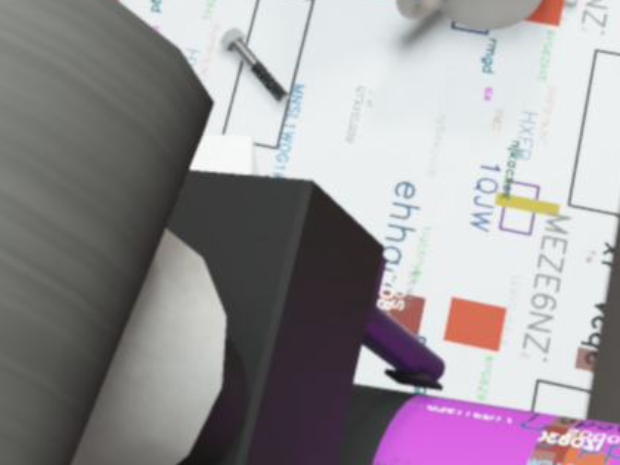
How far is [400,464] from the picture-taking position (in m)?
0.472

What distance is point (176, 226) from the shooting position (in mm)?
375

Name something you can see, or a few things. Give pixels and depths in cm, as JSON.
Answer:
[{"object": "bolt", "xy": [253, 62], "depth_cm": 81.9}]

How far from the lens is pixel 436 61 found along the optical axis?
2.716 ft

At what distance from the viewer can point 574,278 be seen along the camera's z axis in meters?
0.785
